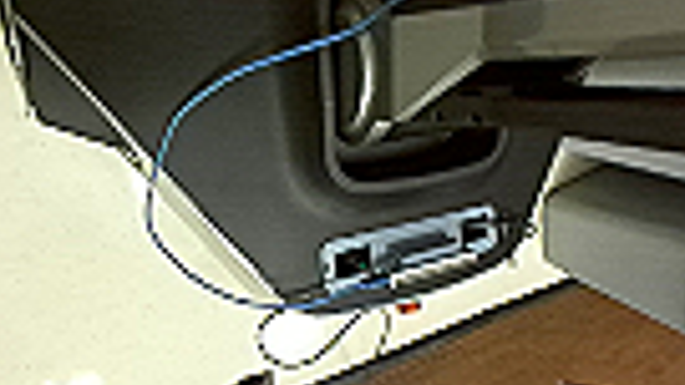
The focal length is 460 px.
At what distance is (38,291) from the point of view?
657 millimetres

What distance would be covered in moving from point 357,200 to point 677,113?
287mm

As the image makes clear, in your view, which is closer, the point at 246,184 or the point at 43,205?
the point at 246,184

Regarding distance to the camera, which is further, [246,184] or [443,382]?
[443,382]

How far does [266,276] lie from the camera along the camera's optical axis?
1.386 ft

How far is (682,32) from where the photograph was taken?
18.4 cm

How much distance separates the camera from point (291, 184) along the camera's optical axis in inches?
16.52

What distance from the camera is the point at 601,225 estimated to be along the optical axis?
0.990m

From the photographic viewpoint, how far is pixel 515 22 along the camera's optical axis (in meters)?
0.257

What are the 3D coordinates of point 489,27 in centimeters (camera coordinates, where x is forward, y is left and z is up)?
(27.2, -8.6, 9.7)

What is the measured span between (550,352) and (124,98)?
1.301m

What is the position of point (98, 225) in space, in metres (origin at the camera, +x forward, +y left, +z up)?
(0.667, 0.354, -0.048)

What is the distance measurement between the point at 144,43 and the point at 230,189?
0.135 meters

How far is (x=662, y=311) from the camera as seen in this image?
36.64 inches

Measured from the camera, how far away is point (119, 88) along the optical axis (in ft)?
1.181

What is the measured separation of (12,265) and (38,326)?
10.1 centimetres

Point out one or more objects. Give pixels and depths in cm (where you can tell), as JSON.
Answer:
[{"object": "floor", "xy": [17, 250], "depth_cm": 63.5}, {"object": "blue cable", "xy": [225, 78]}]
